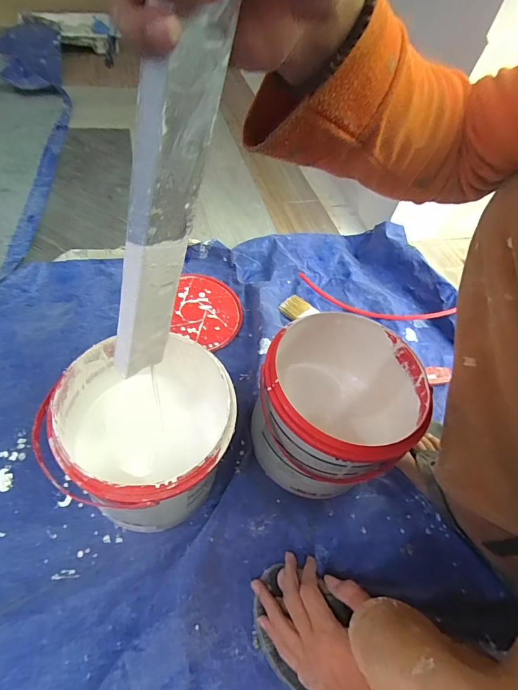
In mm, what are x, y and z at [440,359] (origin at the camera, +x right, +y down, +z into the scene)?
(318, 21, 710)

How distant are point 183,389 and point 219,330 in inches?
7.36

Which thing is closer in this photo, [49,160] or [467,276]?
[467,276]

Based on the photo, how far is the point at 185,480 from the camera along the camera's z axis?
33.9 cm

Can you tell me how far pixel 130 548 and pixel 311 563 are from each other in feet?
0.707

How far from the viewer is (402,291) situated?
2.604 ft

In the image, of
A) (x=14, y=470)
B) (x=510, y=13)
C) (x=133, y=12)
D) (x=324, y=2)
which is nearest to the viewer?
(x=133, y=12)

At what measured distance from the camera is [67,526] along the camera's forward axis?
45.3cm

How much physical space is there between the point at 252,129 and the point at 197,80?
80mm

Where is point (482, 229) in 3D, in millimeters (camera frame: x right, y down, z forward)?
(205, -110, 368)

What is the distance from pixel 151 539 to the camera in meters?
0.462

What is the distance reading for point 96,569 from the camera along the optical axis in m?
0.429

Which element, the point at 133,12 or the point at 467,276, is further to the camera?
the point at 467,276

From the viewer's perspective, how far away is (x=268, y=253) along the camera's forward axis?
772 mm

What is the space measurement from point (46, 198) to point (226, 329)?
57.1 cm

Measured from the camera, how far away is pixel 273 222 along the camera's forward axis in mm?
902

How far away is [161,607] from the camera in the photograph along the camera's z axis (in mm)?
406

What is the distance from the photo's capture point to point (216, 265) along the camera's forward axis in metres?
0.741

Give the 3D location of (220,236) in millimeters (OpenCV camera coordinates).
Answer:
(-96, -258, 848)

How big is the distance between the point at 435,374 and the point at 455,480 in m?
0.236

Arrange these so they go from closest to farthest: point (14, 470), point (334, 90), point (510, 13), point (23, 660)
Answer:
point (334, 90)
point (23, 660)
point (14, 470)
point (510, 13)

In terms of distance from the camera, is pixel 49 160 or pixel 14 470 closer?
pixel 14 470

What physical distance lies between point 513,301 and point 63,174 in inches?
38.63
